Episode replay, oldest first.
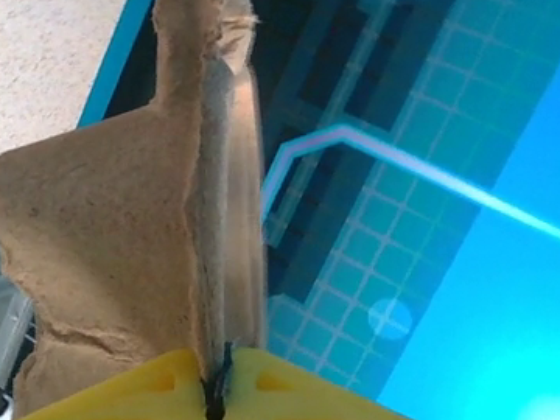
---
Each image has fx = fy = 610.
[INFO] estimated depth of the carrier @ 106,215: 3.9 in.
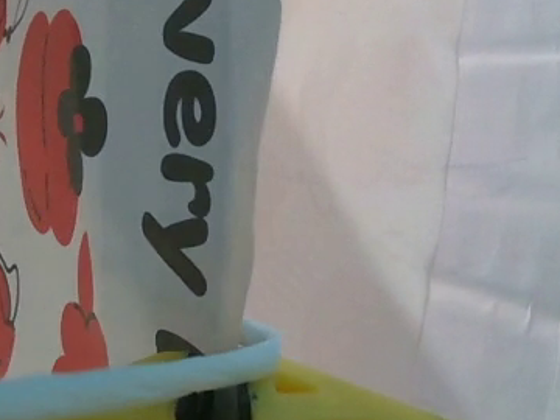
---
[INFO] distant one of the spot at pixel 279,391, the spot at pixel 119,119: The spot at pixel 119,119.
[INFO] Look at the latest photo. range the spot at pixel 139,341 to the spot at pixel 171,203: 1.0 in.
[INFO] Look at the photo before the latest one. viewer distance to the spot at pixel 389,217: 25.1 in.
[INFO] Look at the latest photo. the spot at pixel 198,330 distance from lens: 3.8 in.
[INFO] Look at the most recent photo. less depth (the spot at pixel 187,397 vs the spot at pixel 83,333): The spot at pixel 187,397.
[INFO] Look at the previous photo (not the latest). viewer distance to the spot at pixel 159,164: 3.6 in.
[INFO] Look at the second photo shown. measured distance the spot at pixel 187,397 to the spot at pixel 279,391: 0.5 in.
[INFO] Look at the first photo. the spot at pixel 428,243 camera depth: 24.9 in.
